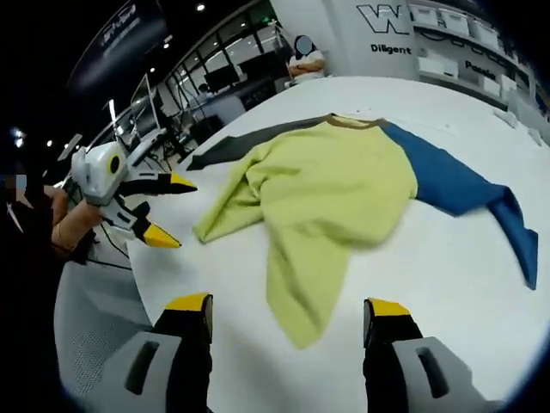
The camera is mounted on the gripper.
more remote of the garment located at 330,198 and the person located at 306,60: the person
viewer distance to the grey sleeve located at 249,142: 40.5 centimeters
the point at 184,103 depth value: 452.3 centimeters
